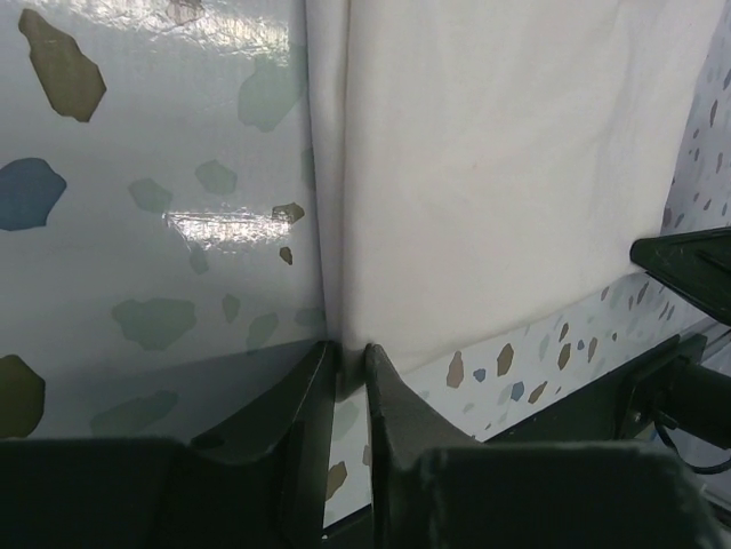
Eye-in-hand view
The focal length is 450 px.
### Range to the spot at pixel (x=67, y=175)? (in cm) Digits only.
9.2

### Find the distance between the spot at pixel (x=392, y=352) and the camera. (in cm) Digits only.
15.7

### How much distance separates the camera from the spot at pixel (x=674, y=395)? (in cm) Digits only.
39.7

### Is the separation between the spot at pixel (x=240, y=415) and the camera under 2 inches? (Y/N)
N.

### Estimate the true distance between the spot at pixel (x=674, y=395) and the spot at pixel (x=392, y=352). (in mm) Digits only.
367

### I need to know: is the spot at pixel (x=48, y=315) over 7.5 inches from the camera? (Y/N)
N.

